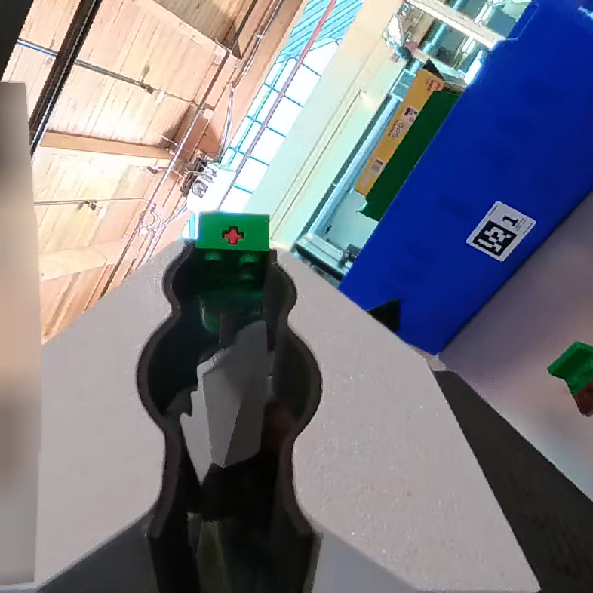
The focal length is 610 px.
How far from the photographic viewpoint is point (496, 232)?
0.45 meters

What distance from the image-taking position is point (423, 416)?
88 mm

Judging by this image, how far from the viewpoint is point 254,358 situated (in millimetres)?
162

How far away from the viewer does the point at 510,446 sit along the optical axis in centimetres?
8.4

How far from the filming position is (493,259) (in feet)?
1.52

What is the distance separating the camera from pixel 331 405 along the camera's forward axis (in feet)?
0.29

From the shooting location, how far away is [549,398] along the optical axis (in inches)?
10.31

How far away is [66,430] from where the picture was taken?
0.08m
